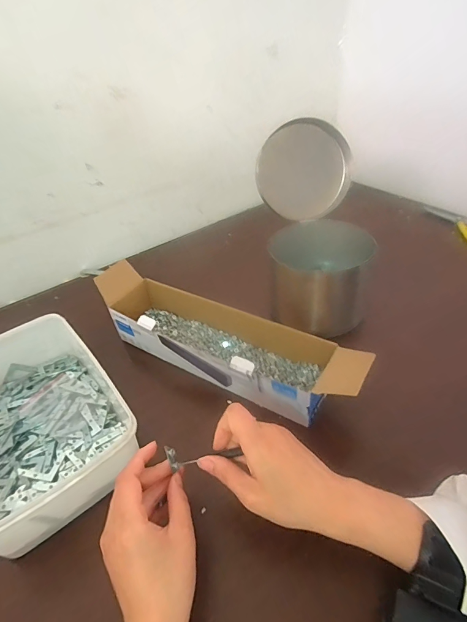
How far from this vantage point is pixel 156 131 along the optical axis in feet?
2.316

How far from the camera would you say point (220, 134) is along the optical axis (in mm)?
787

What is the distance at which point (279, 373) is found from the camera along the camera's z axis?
1.601 feet

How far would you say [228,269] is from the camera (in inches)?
33.26

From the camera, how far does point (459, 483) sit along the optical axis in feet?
1.006

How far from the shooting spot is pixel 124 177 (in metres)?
0.721

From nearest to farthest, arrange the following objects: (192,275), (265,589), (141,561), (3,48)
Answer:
(141,561)
(265,589)
(3,48)
(192,275)

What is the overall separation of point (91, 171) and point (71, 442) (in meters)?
0.507

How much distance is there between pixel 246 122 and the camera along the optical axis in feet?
2.636

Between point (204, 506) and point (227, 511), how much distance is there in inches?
1.03

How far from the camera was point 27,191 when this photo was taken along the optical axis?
64.5 cm

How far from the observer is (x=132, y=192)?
744mm

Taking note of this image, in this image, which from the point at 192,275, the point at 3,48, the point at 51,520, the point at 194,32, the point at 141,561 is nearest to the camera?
the point at 141,561

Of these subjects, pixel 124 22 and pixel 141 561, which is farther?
pixel 124 22

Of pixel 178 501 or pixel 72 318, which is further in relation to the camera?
pixel 72 318

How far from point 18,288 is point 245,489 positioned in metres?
0.641

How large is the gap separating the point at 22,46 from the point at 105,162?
202mm

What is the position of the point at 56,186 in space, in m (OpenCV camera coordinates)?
(-0.331, -0.233, 0.664)

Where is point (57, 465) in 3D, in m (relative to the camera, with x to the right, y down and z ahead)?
(-0.199, 0.175, 0.402)

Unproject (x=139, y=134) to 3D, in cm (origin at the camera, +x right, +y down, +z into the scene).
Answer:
(-18.2, -34.1, 69.0)

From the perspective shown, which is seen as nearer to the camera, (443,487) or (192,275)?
(443,487)

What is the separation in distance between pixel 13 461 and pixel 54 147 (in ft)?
1.711

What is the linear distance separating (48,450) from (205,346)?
9.35 inches
